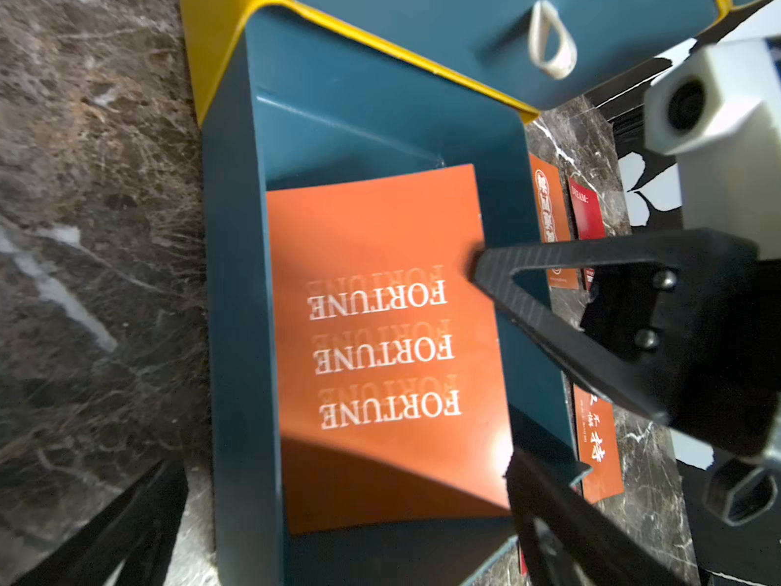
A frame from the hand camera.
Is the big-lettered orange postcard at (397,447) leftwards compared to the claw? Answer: No.
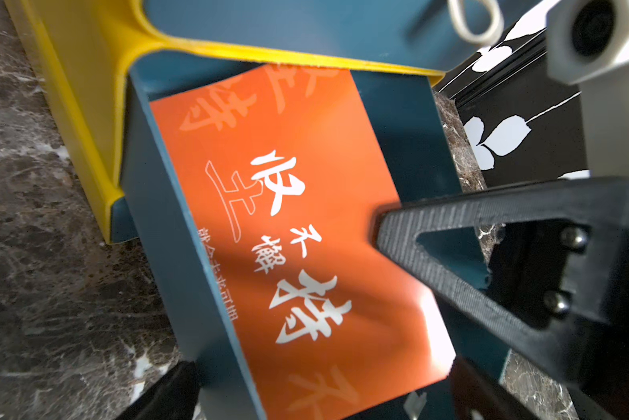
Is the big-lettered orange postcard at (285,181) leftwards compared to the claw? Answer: Yes.
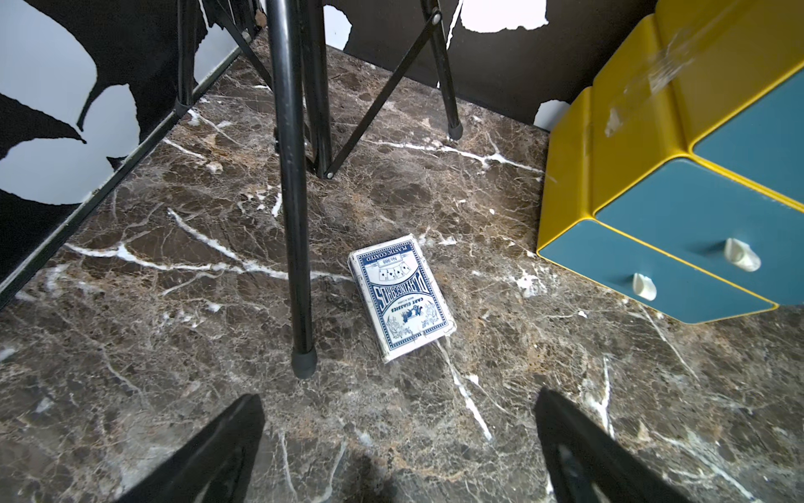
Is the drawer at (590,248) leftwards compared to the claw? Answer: No.
